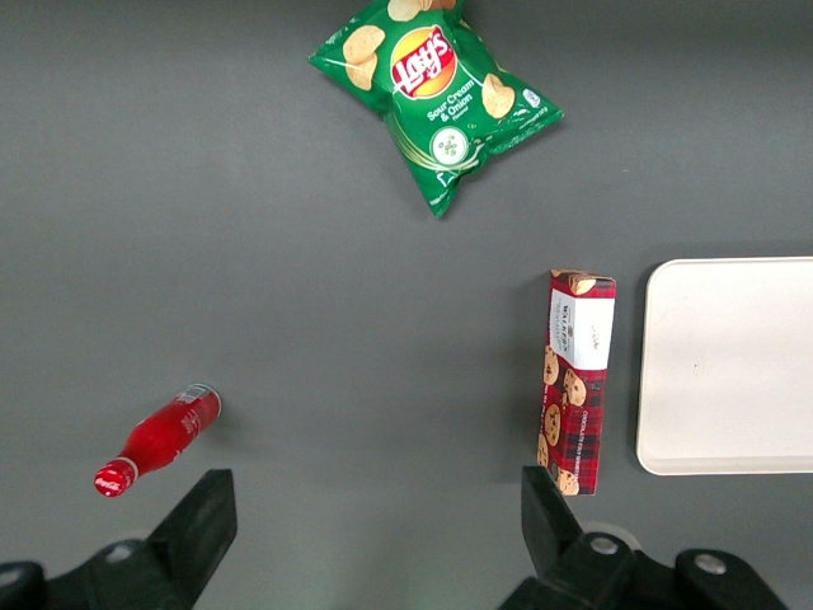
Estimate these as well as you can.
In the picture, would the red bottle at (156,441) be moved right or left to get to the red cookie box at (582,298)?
right
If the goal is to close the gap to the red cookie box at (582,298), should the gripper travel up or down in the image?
up
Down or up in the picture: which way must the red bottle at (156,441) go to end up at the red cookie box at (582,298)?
up
